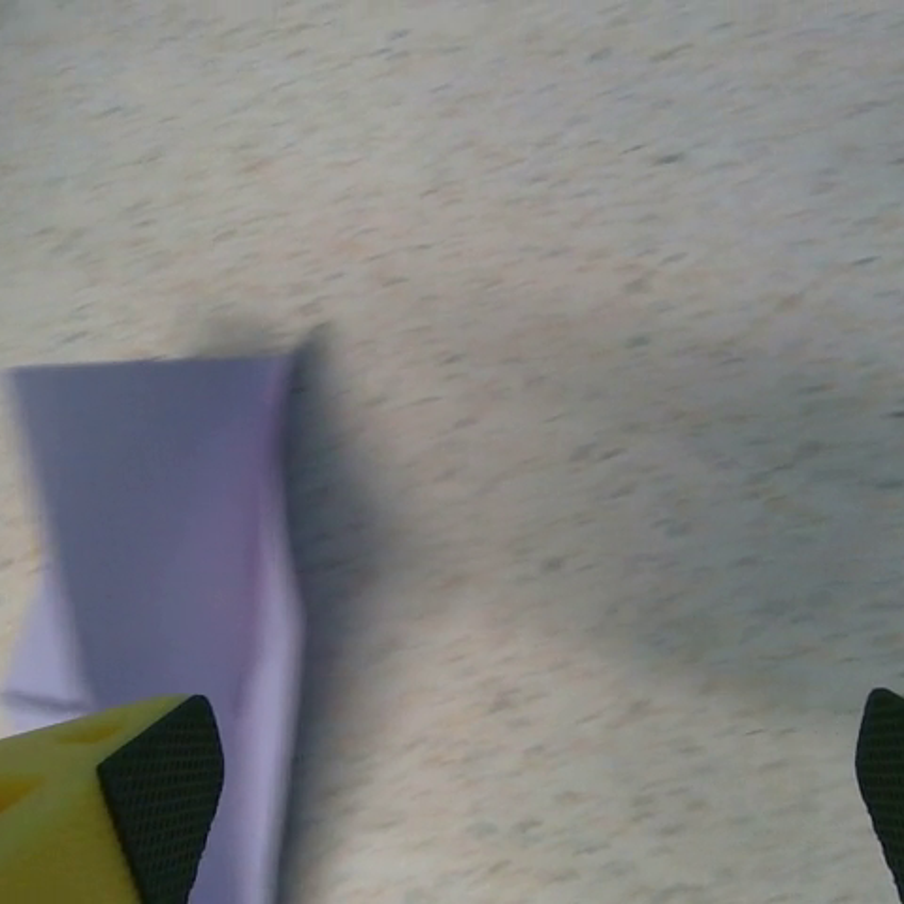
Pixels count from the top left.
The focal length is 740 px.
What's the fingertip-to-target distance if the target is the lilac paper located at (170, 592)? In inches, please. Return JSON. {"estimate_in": 6.3}
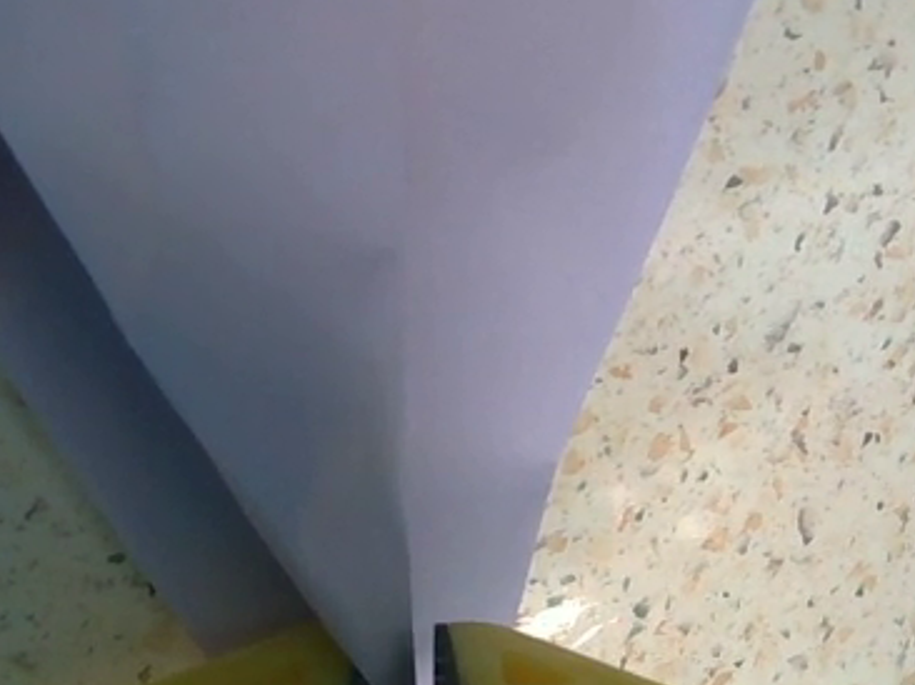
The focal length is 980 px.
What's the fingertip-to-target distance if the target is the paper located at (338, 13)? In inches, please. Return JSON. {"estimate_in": 2.4}
